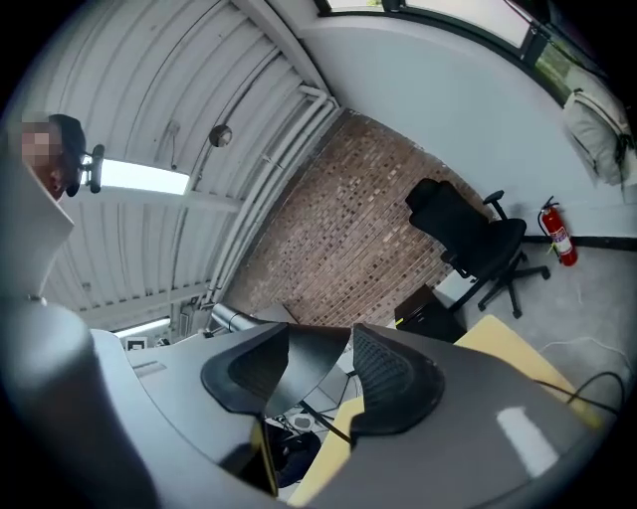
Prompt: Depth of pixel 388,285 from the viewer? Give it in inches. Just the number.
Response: 60

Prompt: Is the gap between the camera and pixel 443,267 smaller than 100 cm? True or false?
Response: false

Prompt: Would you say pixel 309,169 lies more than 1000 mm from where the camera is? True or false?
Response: true

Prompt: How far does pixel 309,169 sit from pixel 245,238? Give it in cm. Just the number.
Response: 135

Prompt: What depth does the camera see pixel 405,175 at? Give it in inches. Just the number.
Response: 53

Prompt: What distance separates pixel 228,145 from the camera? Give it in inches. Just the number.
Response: 52

